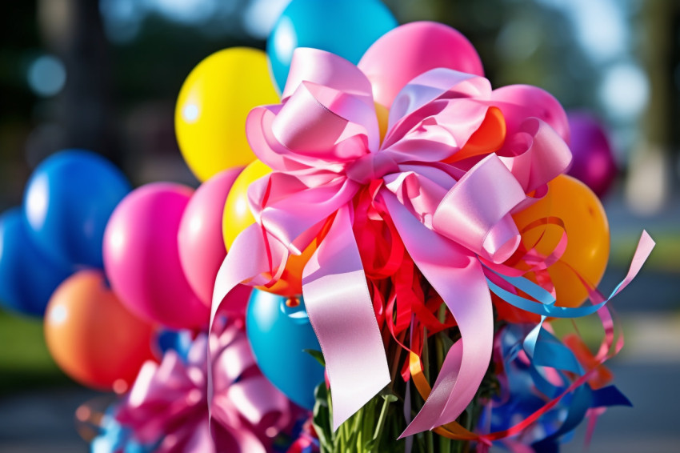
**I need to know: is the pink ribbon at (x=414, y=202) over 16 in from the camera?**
Yes.

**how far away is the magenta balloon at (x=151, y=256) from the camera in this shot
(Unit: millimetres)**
Approx. 1215 mm.

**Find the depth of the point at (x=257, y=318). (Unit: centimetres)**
Approx. 112.6 cm.

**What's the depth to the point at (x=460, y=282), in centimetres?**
Approx. 94.2 cm.

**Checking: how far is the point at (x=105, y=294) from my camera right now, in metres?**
Approx. 1.367 m.

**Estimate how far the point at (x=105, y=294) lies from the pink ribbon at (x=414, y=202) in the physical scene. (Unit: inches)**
Approx. 21.2 in.

